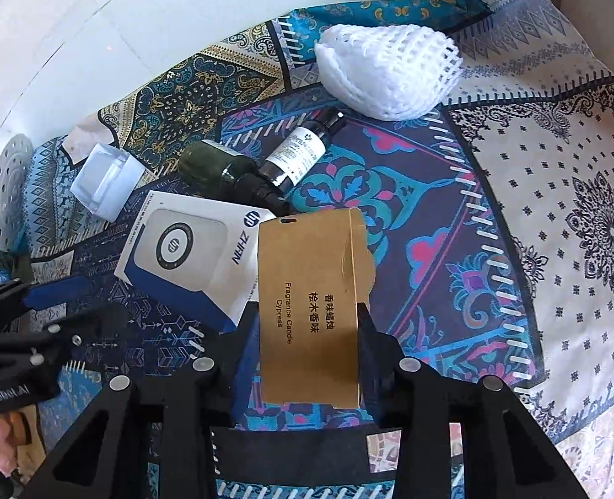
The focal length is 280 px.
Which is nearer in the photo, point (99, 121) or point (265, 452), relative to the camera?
point (265, 452)

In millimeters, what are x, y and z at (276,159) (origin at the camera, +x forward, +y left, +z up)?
(165, 18, 55)

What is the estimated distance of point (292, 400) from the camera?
0.105 metres

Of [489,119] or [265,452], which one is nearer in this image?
[265,452]

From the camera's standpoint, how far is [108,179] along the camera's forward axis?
0.705ft

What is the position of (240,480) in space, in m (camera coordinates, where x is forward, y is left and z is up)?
(0.125, 0.039, -0.140)

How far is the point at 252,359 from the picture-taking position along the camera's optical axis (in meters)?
0.096

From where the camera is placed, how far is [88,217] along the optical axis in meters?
0.249

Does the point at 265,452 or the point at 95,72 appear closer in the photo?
the point at 265,452

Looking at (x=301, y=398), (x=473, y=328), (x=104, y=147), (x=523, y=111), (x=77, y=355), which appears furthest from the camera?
(x=104, y=147)

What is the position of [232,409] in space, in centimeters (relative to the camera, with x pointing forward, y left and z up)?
(6.7, 2.0, -4.4)

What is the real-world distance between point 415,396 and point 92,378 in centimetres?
25.7

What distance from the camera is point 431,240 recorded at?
14.9 cm

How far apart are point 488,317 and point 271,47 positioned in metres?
0.284

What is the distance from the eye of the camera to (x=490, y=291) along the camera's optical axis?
13.0 cm

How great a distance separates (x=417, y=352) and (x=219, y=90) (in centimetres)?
28.6

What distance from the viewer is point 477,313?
0.128 m

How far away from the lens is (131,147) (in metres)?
0.262

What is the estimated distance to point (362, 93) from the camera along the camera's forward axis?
15.4 cm

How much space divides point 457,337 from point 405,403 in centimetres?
7.7

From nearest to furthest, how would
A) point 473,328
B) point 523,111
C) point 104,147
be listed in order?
point 473,328
point 523,111
point 104,147

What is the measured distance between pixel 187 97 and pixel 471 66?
0.284m

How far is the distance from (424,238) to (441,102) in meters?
0.117
